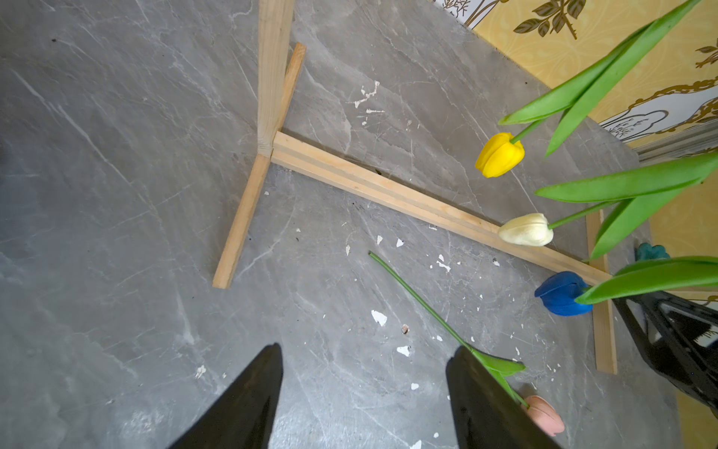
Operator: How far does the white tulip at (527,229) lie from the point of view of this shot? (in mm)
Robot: 281mm, roughly.
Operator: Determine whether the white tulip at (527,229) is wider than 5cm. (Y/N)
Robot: N
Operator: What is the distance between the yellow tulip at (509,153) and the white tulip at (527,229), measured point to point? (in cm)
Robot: Straight line: 8.2cm.
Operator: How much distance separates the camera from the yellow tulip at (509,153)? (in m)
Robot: Roughly 0.271m.
